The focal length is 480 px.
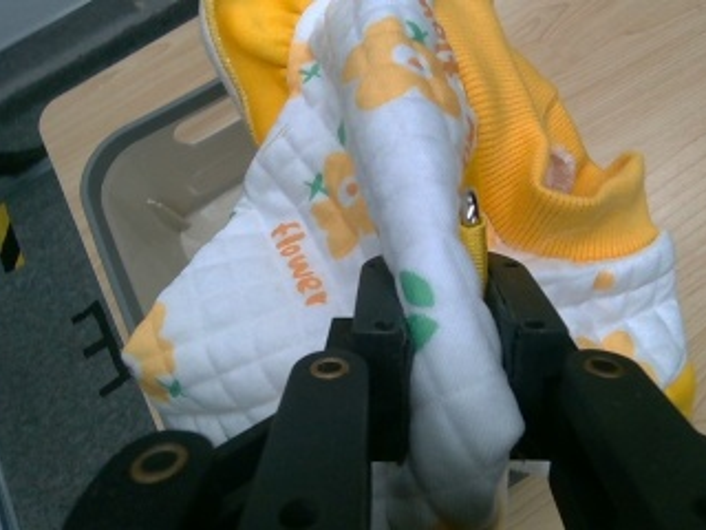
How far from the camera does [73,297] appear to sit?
1.105 metres

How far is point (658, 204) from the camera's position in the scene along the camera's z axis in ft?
0.980

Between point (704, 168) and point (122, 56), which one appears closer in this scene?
point (704, 168)

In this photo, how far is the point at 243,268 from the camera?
11.8 cm

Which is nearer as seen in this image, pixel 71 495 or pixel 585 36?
pixel 585 36

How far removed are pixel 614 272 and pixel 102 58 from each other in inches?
59.59

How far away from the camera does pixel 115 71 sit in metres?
0.431

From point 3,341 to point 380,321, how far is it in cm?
129.5

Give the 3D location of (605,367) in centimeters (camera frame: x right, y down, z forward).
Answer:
(3.9, 1.6, 7.1)

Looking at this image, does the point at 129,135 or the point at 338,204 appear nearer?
the point at 338,204

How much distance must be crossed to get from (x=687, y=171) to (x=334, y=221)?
0.979 feet

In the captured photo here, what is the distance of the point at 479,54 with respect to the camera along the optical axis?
124mm

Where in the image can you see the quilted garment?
(409, 199)

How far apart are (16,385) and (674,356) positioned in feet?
4.149

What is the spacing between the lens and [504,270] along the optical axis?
0.096 meters

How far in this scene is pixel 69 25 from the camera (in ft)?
4.241

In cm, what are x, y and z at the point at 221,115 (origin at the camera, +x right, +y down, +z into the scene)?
(-8.5, -9.8, 32.2)

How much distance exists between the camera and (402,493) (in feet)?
0.278
